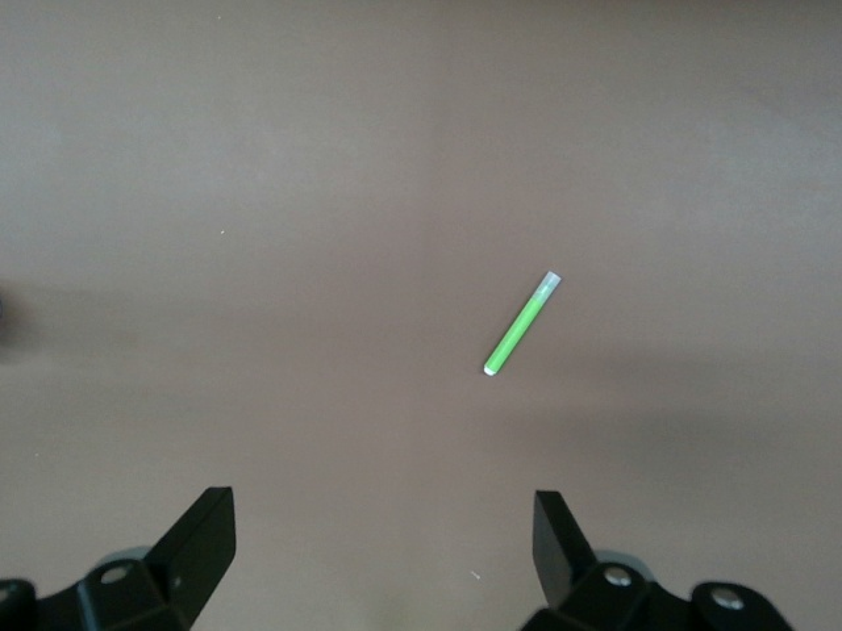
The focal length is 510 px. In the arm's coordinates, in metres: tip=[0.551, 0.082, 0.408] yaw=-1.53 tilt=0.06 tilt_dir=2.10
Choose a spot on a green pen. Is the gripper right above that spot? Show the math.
Green pen: pixel (550, 281)
Where the gripper would land: (430, 318)
Error right in the image ≈ 0.132 m
Error up in the image ≈ 0.041 m
Image right, in the arm's axes = (cos(yaw), sin(yaw)) = (cos(-1.53), sin(-1.53)) = (0.041, -0.999)
Image up, in the arm's axes = (-sin(yaw), cos(yaw)) = (0.999, 0.041)
Move = error right · image right + error up · image up = 0.132 · (0.041, -0.999) + 0.041 · (0.999, 0.041) = (0.046, -0.130) m
New position = tip + move = (0.551, 0.082) + (0.046, -0.130) = (0.597, -0.048) m
Length of the move = √(0.046² + (-0.130)²) = 0.138 m
Lined up (within 0.02 m)? 0.138 ≥ 0.02, so no
